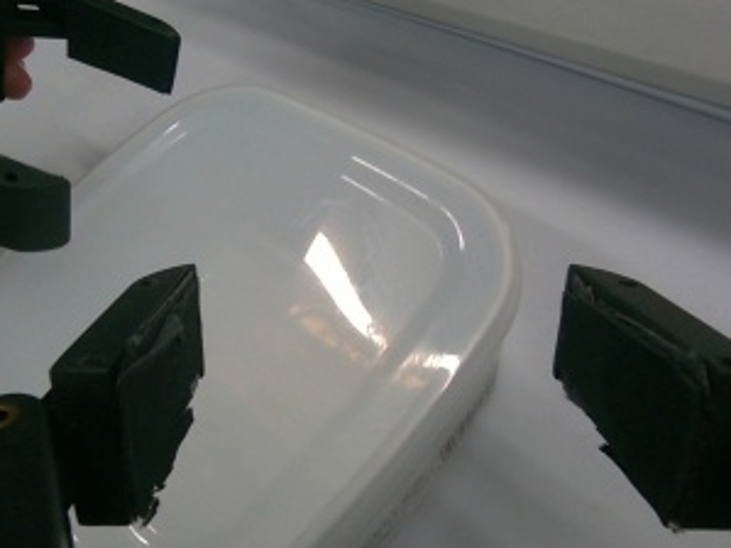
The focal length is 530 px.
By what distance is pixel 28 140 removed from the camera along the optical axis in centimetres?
28.5

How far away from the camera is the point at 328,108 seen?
24.5cm

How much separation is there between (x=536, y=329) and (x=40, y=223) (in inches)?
5.69

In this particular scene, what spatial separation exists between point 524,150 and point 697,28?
0.246 feet

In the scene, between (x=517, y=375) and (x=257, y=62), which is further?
(x=257, y=62)

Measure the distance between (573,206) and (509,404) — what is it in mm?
76

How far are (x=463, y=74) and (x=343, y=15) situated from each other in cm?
8.6

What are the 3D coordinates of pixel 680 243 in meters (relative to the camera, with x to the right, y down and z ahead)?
(0.101, -0.010, 0.176)

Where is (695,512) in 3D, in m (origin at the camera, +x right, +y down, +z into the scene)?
(0.039, 0.028, 0.066)

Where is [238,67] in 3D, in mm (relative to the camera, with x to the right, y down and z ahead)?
(-68, -110, 278)

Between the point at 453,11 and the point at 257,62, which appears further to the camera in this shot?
the point at 257,62

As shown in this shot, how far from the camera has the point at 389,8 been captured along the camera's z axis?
0.265 meters

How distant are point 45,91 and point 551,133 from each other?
0.945ft

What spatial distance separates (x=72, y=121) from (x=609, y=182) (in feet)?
0.892

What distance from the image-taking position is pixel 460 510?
14.8 centimetres

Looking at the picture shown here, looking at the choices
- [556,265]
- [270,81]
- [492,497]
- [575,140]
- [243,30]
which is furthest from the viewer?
[243,30]

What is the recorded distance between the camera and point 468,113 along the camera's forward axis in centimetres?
22.5

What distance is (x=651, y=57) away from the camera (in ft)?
0.650

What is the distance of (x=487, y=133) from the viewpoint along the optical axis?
21.7cm

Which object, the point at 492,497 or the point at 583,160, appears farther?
the point at 583,160

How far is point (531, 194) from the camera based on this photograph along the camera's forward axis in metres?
0.197

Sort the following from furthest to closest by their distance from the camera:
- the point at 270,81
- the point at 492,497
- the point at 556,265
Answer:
the point at 270,81 → the point at 556,265 → the point at 492,497

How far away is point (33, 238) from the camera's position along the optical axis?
0.129m
